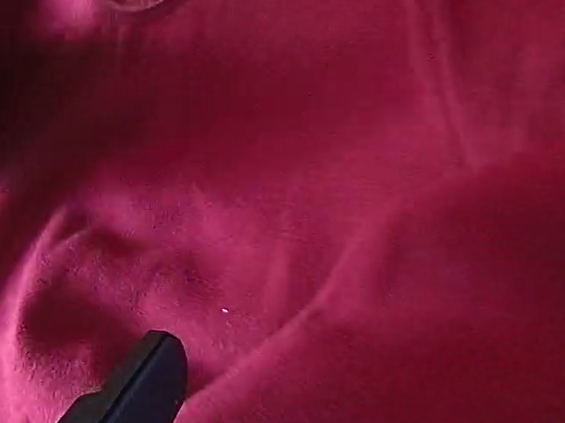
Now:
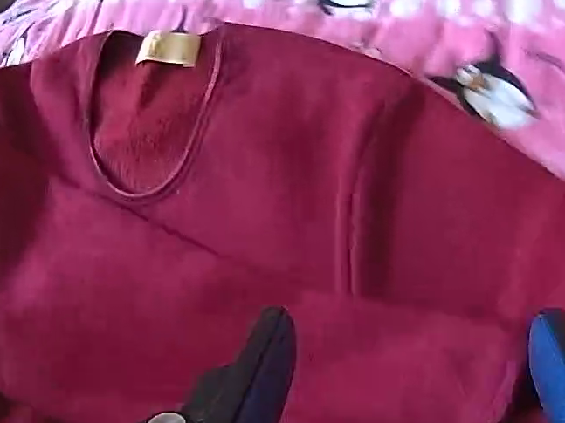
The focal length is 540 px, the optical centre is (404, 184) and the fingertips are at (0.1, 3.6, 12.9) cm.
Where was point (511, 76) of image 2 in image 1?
out of view
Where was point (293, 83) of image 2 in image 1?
out of view
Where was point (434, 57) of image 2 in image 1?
out of view
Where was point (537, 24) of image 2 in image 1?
out of view
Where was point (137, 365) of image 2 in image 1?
[162, 179]
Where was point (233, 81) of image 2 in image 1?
out of view
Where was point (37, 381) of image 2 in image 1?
[39, 229]
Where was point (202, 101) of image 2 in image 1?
out of view
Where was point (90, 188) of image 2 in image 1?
[92, 17]
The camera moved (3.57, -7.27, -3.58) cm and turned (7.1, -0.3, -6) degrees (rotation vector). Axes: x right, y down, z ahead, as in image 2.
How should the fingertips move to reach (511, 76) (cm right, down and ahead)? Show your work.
In image 1: out of view, so can't triangulate
Depth ~ 23.9 cm
Right of the camera ~ 4.9 cm
Down from the camera ~ -5.0 cm
From the fingertips = (right, down, depth) - fingertips = (4.9, -5.0, 23.9) - (0.1, 3.6, 12.9) = (4.8, -8.6, 11.0) cm
Between the fingers? no
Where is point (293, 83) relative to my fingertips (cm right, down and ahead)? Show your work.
In image 1: out of view, so can't triangulate
Depth ~ 25.0 cm
Right of the camera ~ -5.3 cm
Down from the camera ~ -4.8 cm
From the fingertips = (right, down, depth) - fingertips = (-5.3, -4.8, 25.0) - (0.1, 3.6, 12.9) = (-5.4, -8.4, 12.1) cm
Between the fingers? no
